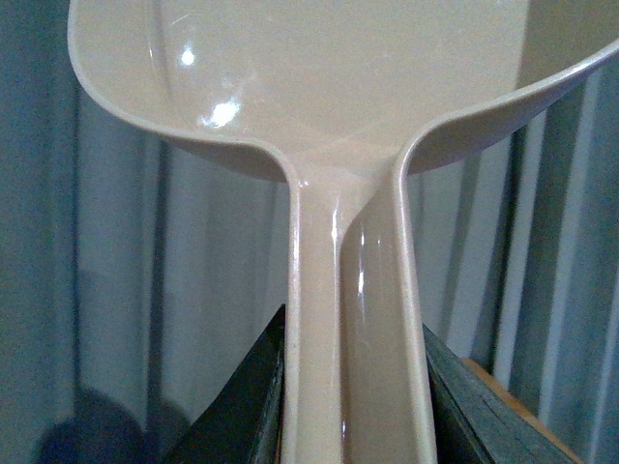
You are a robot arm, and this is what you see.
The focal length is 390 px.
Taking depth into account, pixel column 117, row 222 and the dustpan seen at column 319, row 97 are fifty-two centimetres apart.
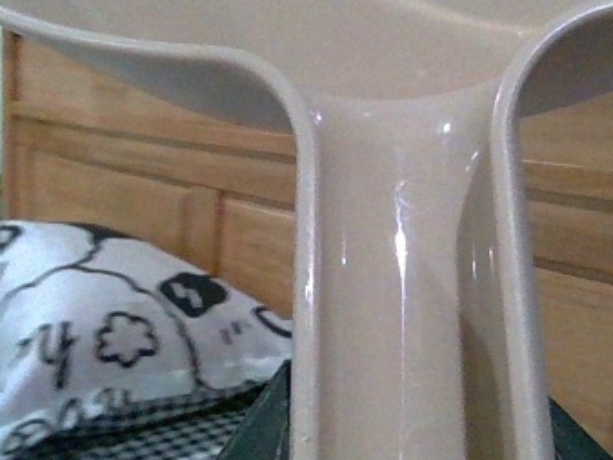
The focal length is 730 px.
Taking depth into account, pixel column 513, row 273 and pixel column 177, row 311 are seventy-one centimetres apart.
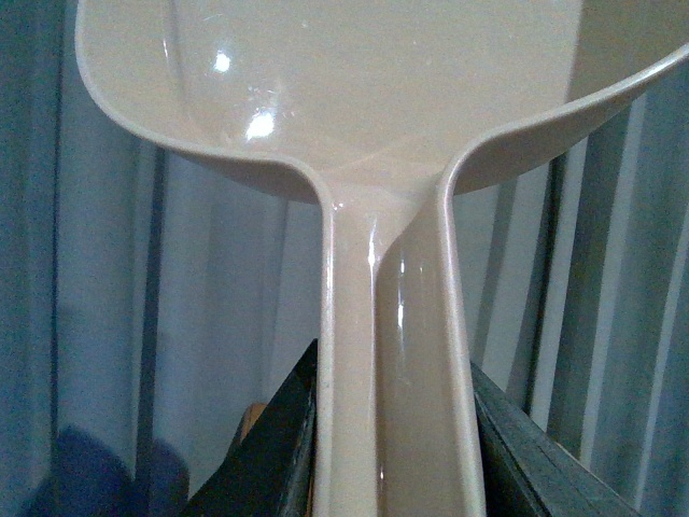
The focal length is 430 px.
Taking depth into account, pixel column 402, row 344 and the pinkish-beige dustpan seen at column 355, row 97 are thirteen centimetres apart.
